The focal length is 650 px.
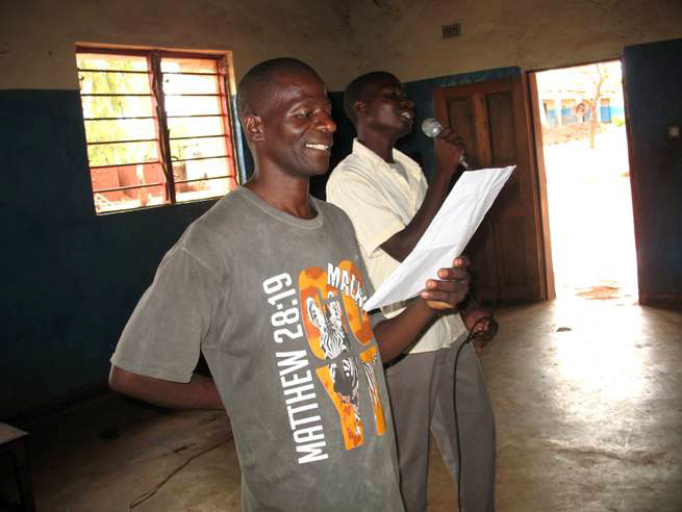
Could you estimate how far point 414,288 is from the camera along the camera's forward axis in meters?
1.34

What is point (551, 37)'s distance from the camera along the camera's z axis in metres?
5.55

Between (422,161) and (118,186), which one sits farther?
(422,161)

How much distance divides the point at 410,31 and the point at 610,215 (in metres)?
5.72

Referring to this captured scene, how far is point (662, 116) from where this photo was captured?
17.2ft

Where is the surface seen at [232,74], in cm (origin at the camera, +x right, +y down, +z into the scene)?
(-89, -150, 536)

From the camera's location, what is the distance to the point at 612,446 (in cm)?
306

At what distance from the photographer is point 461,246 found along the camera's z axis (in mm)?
1388

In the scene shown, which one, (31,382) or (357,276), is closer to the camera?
(357,276)

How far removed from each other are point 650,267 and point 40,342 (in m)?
4.74

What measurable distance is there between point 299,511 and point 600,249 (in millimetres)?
7646

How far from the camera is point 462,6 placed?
19.3ft

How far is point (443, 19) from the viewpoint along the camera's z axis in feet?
19.7

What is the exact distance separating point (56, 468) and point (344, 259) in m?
2.82

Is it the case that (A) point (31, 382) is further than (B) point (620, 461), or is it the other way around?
(A) point (31, 382)

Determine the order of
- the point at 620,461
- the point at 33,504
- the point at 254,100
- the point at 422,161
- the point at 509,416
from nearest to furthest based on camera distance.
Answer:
the point at 254,100, the point at 33,504, the point at 620,461, the point at 509,416, the point at 422,161

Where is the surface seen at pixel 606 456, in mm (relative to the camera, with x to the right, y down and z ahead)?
(1215, 918, 2977)

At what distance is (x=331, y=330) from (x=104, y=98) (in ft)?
13.3

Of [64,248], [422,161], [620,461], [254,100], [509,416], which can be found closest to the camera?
[254,100]

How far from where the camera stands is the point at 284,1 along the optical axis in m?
5.81

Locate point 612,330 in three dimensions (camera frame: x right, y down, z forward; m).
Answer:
(2.05, 0.56, 4.90)

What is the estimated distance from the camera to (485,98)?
5789 millimetres

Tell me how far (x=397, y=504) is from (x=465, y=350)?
94 cm
